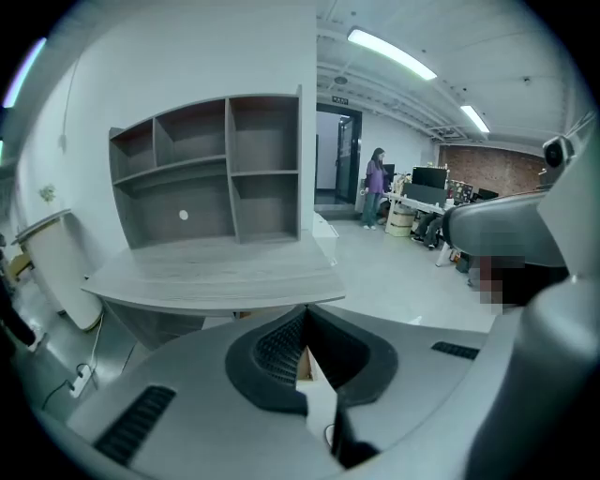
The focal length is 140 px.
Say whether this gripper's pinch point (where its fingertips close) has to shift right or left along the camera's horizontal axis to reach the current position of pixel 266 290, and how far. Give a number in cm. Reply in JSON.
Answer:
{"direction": "left", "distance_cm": 9.2}

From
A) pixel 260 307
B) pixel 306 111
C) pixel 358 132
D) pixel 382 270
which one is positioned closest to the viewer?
pixel 260 307

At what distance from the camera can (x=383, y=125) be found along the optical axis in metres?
2.703

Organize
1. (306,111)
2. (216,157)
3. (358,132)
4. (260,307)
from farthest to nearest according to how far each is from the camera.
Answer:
1. (358,132)
2. (306,111)
3. (216,157)
4. (260,307)

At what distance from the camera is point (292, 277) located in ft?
1.217

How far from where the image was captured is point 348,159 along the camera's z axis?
3.256 metres

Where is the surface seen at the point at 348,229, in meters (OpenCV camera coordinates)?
(0.905, -0.209, 2.686)

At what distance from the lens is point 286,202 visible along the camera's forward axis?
2.027ft

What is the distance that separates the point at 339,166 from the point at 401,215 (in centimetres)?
220.1

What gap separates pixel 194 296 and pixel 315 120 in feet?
2.462

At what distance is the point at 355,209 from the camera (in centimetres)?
340.4

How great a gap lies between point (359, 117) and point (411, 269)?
3.488 meters

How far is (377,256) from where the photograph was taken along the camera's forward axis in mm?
1813

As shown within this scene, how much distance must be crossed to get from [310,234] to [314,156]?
1.148 ft

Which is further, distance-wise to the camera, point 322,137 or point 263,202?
point 322,137

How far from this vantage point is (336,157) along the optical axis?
3.572 meters

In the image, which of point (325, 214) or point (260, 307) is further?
point (325, 214)

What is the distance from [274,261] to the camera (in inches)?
17.38

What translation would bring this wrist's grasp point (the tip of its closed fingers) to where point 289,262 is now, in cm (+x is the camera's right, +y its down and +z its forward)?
(-4.7, 1.8, 32.5)

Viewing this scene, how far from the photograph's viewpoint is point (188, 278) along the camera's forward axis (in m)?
0.335

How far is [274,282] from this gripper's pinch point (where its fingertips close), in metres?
0.260

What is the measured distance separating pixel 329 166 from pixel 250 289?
407.8 centimetres

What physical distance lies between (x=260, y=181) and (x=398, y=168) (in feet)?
14.073

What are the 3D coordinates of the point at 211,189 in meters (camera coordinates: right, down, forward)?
(-0.386, -0.214, 0.530)

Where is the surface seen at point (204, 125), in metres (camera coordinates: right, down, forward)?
(-0.384, -0.456, 0.405)

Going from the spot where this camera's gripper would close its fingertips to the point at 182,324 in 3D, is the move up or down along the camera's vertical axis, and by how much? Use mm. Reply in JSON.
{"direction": "down", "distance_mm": 418}

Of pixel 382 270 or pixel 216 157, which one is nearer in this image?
pixel 216 157
